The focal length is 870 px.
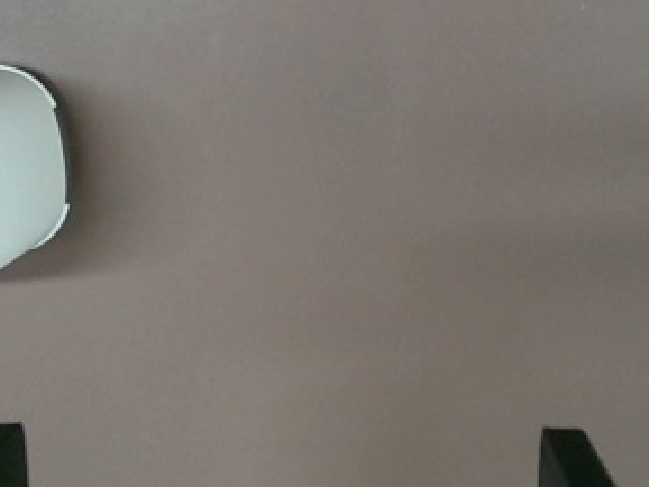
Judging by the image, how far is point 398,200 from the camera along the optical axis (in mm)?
631

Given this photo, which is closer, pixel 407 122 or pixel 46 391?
pixel 407 122

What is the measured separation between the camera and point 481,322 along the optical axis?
0.651 metres

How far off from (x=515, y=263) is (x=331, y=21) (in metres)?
0.221

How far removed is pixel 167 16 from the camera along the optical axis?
0.604m

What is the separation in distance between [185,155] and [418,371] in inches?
9.26

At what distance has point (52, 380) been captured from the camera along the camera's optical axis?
0.673 metres

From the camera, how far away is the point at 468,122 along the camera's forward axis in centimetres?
61.6

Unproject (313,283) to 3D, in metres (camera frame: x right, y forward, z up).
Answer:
(-0.008, 0.648, -0.028)

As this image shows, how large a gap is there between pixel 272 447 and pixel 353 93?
0.276 meters

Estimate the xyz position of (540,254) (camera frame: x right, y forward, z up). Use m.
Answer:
(0.157, 0.637, -0.007)

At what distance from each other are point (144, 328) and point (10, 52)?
0.224 meters

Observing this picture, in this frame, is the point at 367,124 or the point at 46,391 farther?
the point at 46,391

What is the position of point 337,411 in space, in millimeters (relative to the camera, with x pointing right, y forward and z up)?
(10, 671, -125)

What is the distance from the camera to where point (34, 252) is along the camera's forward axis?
25.55 inches

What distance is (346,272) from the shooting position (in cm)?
64.5

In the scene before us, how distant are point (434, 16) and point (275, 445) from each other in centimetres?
34.1

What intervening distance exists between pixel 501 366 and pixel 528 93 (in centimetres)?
20.4

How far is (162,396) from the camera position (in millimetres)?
673

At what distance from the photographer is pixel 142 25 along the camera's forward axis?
0.606 m
